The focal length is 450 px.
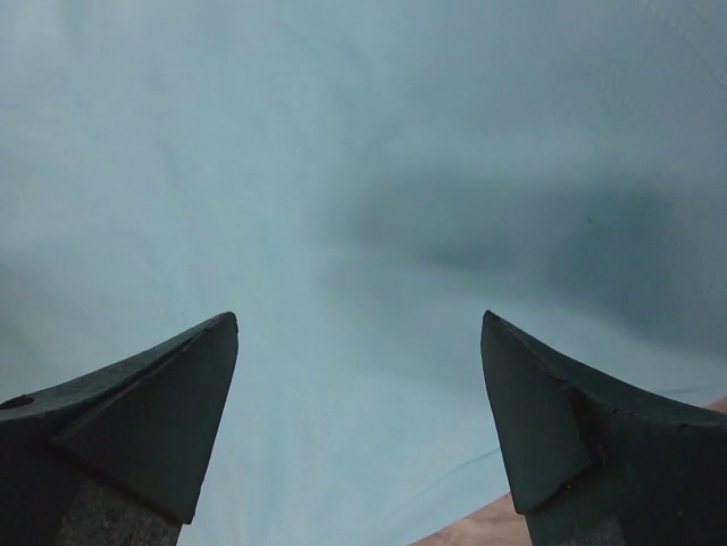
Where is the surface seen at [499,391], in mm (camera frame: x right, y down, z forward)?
(36, 34, 126)

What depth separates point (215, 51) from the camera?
17.6 centimetres

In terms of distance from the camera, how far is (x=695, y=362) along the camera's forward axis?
17.3 cm

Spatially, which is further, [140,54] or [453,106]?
[140,54]

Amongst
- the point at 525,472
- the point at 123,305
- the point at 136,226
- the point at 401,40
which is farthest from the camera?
the point at 123,305

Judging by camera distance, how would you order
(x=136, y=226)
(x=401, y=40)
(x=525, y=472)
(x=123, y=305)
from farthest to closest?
1. (x=123, y=305)
2. (x=136, y=226)
3. (x=401, y=40)
4. (x=525, y=472)

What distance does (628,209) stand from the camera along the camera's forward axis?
159 millimetres

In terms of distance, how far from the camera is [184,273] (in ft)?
0.727

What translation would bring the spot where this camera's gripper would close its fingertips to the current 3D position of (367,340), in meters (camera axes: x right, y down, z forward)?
(0.003, 0.014, 0.060)

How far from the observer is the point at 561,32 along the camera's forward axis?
14.4 cm

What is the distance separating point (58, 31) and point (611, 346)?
0.269 metres

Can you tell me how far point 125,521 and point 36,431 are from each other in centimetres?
3.4

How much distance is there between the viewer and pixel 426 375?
0.682 ft

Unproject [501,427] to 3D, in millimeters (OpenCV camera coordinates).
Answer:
(36, 44, 124)

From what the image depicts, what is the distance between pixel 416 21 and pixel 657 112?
0.086m

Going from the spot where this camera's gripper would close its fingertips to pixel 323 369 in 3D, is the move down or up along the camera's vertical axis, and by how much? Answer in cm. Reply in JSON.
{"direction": "down", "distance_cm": 3.0}

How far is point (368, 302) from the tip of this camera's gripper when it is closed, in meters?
0.052

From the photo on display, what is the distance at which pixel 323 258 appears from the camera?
198 millimetres

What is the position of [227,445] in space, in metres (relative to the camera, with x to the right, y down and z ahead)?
(-0.086, 0.103, 0.262)

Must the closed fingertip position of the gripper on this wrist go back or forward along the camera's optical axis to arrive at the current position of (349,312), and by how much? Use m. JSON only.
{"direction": "forward", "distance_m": 0.056}

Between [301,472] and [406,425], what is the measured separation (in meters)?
0.076

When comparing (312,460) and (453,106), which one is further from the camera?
(312,460)

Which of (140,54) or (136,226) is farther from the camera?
(136,226)

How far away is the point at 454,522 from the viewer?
238mm

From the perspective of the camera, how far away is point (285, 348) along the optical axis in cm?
22.3

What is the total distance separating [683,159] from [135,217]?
232mm
